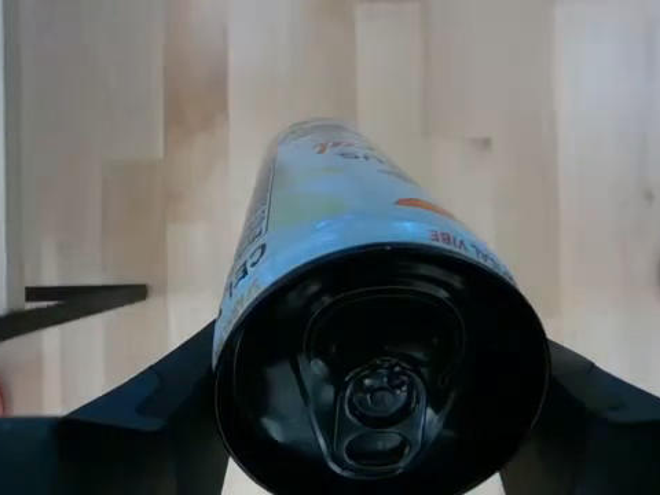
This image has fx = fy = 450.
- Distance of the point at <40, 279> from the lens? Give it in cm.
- About 31.2 cm
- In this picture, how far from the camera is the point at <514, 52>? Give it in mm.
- About 328 mm
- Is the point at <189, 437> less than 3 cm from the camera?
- No
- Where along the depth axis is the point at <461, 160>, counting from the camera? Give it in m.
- About 0.325 m
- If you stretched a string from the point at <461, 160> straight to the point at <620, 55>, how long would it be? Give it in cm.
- About 13.8 cm
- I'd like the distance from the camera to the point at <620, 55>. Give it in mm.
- About 331 mm
